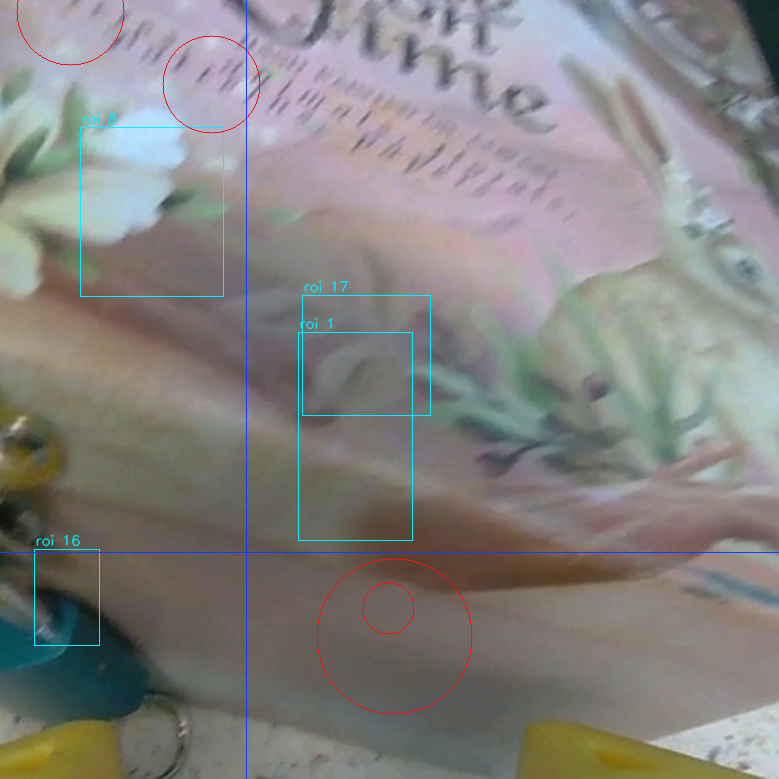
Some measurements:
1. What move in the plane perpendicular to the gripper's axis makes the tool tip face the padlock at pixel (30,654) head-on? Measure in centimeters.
Left: 3.6 cm and up: 1.0 cm.
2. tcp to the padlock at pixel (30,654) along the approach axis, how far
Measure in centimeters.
0.8 cm.
